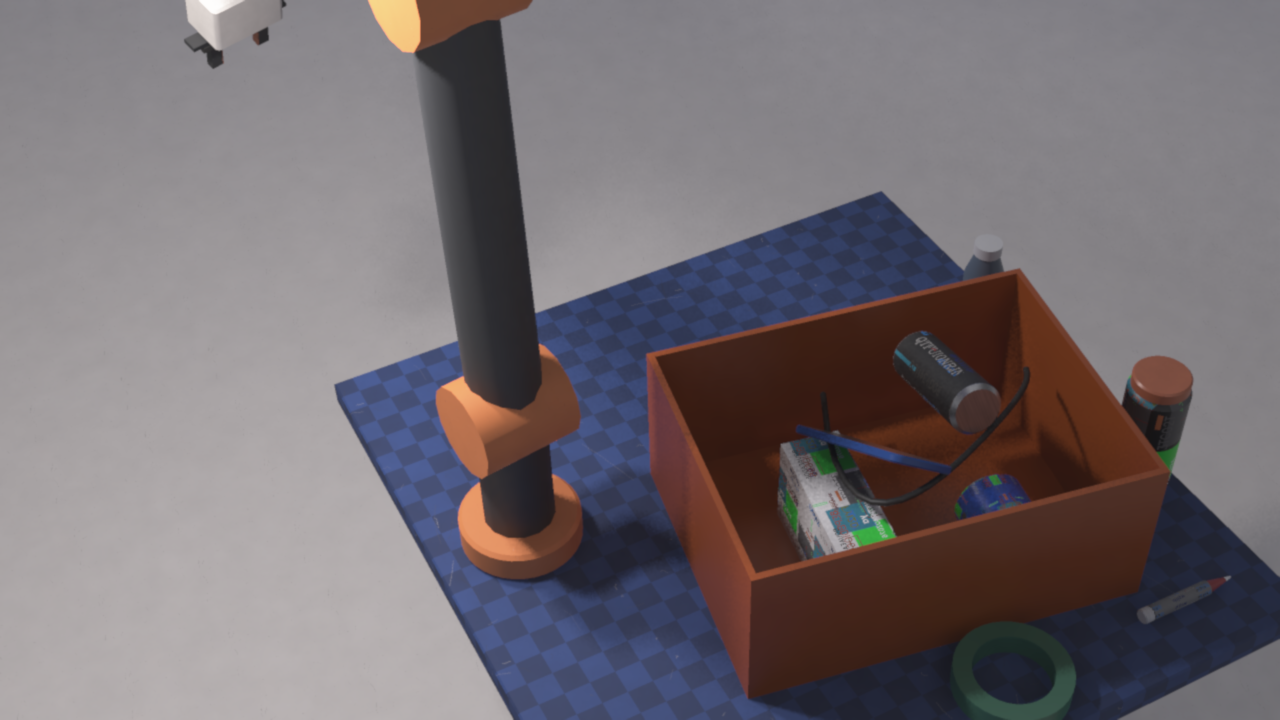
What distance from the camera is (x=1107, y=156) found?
3.63 m

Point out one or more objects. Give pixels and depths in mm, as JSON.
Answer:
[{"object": "phone", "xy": [874, 449], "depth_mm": 1531}]

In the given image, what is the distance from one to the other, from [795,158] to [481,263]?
229.8 centimetres

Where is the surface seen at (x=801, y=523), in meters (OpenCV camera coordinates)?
(0.156, 0.158, 1.645)

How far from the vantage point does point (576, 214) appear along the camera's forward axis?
139.19 inches

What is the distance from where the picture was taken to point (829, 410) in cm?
178.3

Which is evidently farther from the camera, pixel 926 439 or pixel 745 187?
pixel 745 187

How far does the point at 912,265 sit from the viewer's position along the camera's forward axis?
6.584 feet

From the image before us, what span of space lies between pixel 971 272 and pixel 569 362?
0.45 metres

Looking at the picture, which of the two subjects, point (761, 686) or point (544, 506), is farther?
point (544, 506)

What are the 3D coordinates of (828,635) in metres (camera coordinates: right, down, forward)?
(0.170, 0.249, 1.534)

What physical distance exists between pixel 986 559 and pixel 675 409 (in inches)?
12.47

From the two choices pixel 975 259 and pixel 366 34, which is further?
pixel 366 34

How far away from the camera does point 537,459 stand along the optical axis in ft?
5.27

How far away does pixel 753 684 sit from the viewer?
1550 millimetres

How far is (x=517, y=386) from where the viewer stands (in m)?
1.53

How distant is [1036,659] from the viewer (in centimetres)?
158.2

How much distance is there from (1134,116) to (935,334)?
219.0 centimetres
